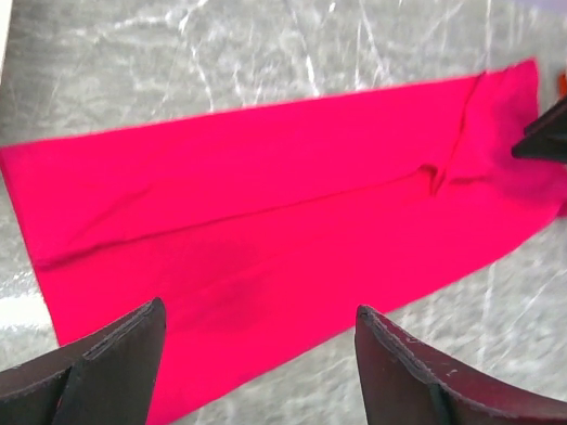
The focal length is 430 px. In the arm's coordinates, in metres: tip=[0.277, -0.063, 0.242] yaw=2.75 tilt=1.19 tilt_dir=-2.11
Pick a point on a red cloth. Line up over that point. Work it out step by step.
Red cloth: pixel (269, 219)
Going straight down, the gripper lands at: (176, 354)
Offset right in the image ≈ 0.078 m
Offset up in the image ≈ 0.131 m
Image right, in the arm's axes = (cos(yaw), sin(yaw)) = (cos(2.75), sin(2.75)) = (-0.924, 0.382)
Image up, in the arm's axes = (-sin(yaw), cos(yaw)) = (-0.382, -0.924)
Move = offset right · image right + offset up · image up = 0.078 · (-0.924, 0.382) + 0.131 · (-0.382, -0.924) = (-0.122, -0.091) m
New position = tip + move = (0.277, -0.063) + (-0.122, -0.091) = (0.155, -0.154) m
Distance to move = √((-0.122)² + (-0.091)²) = 0.152 m
Lined up before moving (within 0.02 m)? 0.152 ≥ 0.02, so no
